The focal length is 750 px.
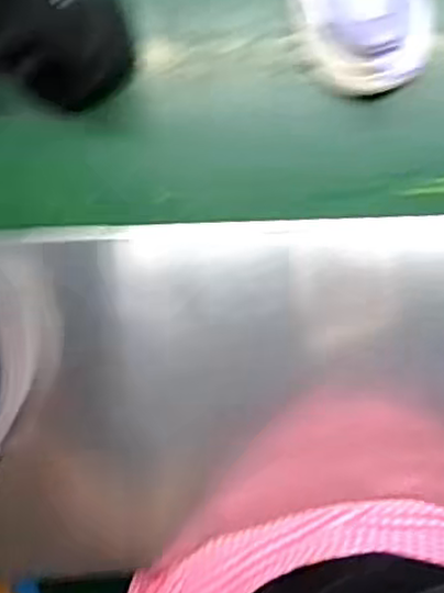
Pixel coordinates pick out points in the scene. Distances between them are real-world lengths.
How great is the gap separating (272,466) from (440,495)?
13.5cm

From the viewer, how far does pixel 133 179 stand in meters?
0.515

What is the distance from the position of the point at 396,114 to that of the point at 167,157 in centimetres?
15.6

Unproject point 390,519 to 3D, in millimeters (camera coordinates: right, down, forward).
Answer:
(96, 126, 419)

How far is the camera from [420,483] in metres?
0.516

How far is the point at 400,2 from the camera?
1.397 feet

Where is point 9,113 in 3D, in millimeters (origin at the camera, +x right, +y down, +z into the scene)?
(-137, -121, 515)

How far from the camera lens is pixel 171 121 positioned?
0.510 metres

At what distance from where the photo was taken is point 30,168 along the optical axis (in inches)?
20.86

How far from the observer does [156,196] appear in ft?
1.691

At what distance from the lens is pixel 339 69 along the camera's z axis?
0.475 metres

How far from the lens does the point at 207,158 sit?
0.510m

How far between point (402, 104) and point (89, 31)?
0.667 ft

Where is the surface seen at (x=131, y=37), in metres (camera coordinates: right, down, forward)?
(-0.058, -0.171, 0.506)

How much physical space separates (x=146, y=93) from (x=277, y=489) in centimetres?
29.8

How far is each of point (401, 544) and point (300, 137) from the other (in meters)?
0.267

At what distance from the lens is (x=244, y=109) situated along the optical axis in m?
0.503

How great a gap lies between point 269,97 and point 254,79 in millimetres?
15
